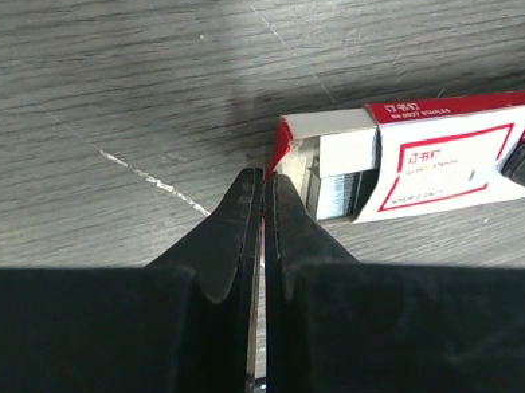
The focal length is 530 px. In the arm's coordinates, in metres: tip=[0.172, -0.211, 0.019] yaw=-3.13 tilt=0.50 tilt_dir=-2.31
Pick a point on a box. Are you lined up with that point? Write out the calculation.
Box: at (422, 156)
Where the gripper would land: (247, 163)
Gap right in the picture ≈ 0.046 m
Gap up in the picture ≈ 0.005 m
Picture right, in the arm's axes = (cos(yaw), sin(yaw)) = (cos(-3.13), sin(-3.13)) = (-1.000, -0.012)
Picture up, in the arm's axes = (-sin(yaw), cos(yaw)) = (0.012, -1.000)
Move = gap right × picture right + gap up × picture up = 0.046 × (-1.000, -0.012) + 0.005 × (0.012, -1.000) = (-0.046, -0.006) m
Target = tip + move = (0.172, -0.211) + (-0.046, -0.006) = (0.126, -0.217) m
Distance to move = √((-0.046)² + (-0.006)²) = 0.046 m
Lined up (within 0.02 m)? 0.046 ≥ 0.02, so no
